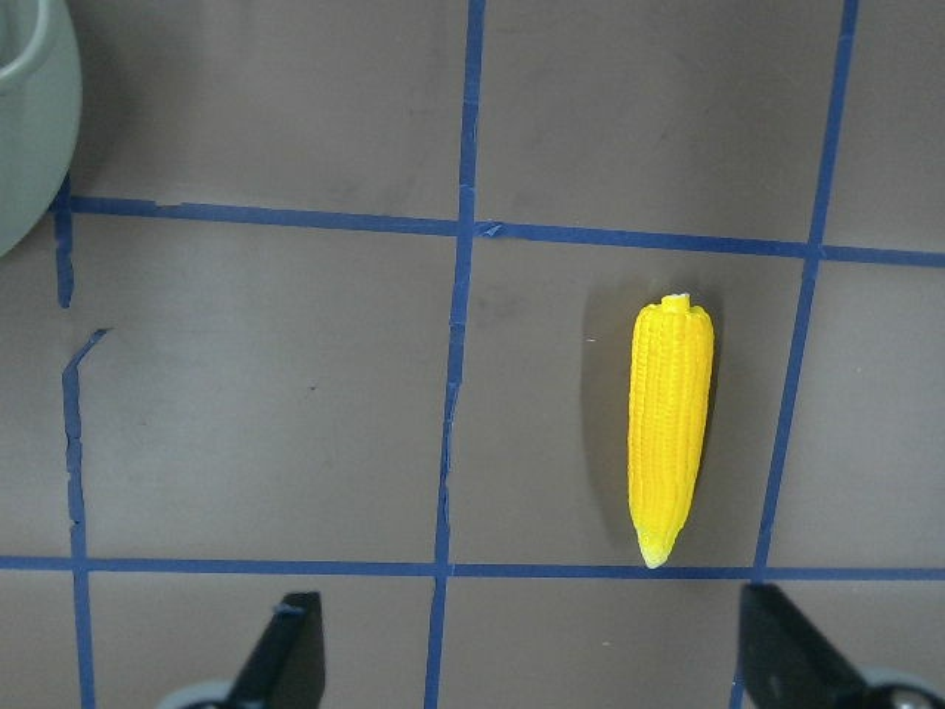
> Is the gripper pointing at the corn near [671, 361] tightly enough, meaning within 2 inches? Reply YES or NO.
NO.
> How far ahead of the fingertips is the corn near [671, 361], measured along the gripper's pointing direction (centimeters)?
27.1 centimeters.
